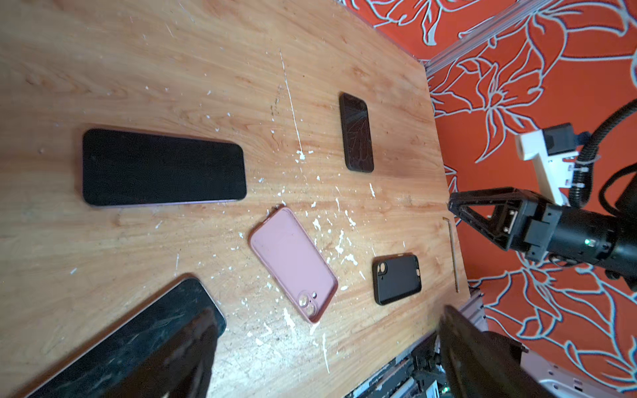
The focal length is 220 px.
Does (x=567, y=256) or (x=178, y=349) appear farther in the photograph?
(x=567, y=256)

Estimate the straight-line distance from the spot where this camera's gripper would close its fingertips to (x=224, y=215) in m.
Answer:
0.218

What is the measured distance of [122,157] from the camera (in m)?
0.217

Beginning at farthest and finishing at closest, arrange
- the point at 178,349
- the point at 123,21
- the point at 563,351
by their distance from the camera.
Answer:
the point at 563,351 → the point at 123,21 → the point at 178,349

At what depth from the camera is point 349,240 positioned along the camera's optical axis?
1.293ft

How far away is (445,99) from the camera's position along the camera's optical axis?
78.8 centimetres

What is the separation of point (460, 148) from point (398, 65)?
337mm

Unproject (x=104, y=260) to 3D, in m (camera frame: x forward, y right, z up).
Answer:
(0.202, -0.199, -0.059)

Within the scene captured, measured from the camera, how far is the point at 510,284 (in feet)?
2.142

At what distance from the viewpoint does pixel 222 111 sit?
0.297 metres

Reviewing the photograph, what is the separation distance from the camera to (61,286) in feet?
0.605

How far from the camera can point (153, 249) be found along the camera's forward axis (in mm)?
226

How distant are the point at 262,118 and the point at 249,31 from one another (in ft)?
0.441

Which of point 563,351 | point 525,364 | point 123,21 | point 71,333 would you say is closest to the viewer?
point 71,333

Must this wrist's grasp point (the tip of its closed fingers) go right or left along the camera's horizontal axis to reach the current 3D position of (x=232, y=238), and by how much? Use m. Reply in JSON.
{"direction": "left", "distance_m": 0.111}

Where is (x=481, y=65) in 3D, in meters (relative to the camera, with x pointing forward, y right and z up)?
(0.705, 0.499, 0.373)

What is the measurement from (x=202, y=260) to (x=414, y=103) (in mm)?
654

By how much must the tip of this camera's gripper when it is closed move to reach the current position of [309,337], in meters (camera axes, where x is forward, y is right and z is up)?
(0.218, -0.020, -0.140)

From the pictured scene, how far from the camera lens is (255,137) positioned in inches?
12.59

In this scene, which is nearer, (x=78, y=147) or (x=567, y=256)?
(x=78, y=147)

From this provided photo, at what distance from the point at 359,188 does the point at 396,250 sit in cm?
15.4

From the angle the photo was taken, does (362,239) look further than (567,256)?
Yes

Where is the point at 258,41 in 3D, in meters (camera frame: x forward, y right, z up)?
(0.354, -0.103, 0.223)

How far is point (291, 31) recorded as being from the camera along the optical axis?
1.322ft

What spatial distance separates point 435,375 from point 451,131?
0.668m

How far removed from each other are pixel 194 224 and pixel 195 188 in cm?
3.8

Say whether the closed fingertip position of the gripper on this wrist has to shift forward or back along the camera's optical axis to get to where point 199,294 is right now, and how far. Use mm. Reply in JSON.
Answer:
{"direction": "forward", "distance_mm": 142}
